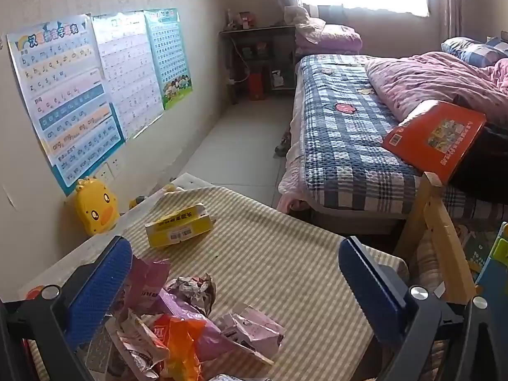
gripper opening for the yellow box ... 5.1 cm
the yellow duck toy observed depth ... 80.0 cm
the yellow box depth (from camera) ... 44.6 cm
